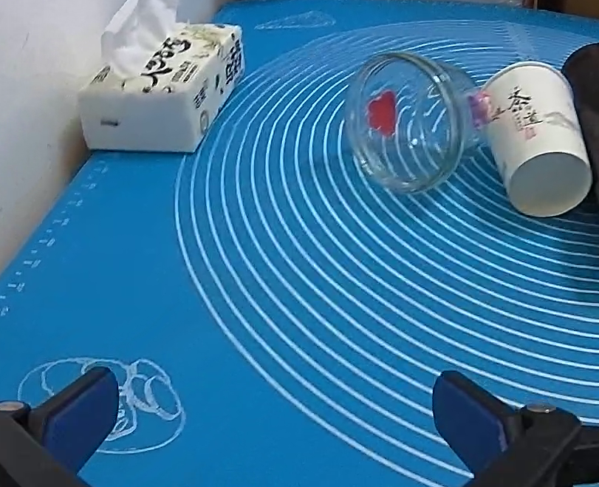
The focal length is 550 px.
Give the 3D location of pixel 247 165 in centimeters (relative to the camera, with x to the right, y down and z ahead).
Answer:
(-3.4, -5.1, 35.8)

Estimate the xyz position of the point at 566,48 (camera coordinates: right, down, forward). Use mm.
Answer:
(280, -203, 504)

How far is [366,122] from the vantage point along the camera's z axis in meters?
0.34

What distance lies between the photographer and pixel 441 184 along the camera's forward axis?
0.33m

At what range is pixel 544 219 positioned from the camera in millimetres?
302

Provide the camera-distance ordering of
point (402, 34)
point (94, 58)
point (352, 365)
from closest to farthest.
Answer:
1. point (352, 365)
2. point (94, 58)
3. point (402, 34)

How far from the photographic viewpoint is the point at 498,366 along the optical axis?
0.23 m

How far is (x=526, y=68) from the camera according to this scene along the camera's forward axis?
1.015ft

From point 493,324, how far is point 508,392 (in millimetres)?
39

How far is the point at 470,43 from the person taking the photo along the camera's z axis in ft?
1.68

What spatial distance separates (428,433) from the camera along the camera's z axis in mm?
208

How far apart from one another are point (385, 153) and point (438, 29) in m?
0.29

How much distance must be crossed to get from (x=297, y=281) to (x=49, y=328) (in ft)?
0.43

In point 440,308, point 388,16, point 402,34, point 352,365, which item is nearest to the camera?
point 352,365

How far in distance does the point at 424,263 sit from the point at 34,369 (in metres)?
0.20

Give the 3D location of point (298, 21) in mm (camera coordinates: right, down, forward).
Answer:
(0, -243, 573)

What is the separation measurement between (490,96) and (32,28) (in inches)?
11.91

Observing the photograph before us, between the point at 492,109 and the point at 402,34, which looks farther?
the point at 402,34

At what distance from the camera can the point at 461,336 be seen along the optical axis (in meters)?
0.24

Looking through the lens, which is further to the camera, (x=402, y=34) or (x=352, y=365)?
(x=402, y=34)

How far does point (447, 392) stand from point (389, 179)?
0.20m

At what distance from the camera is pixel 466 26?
54.7cm

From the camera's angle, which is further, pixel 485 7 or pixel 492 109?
pixel 485 7
